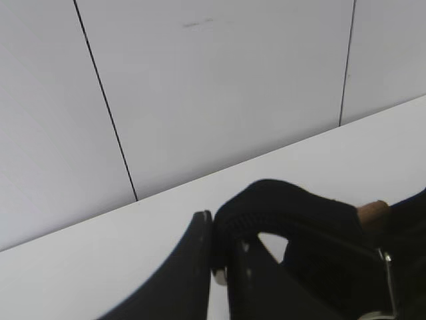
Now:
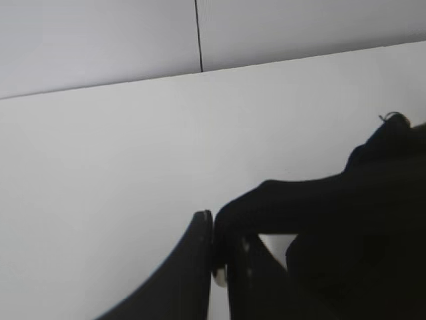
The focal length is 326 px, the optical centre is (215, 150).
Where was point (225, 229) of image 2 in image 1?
on the gripper
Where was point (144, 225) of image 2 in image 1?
out of view
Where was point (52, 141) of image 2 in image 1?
out of view
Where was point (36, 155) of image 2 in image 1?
out of view
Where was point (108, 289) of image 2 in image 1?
out of view
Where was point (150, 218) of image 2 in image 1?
out of view
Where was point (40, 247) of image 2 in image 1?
out of view
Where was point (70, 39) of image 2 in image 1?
out of view
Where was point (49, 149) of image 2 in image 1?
out of view
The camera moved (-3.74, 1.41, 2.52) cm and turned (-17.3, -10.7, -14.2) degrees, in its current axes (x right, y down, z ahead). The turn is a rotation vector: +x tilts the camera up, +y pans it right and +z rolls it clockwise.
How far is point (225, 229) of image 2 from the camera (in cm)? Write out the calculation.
Same point in image 1: it moves with the camera, so can't triangulate
Estimated depth ≈ 10.0 cm
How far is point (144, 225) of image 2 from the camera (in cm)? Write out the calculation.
Same point in image 1: out of view, so can't triangulate
Estimated depth ≈ 30.3 cm
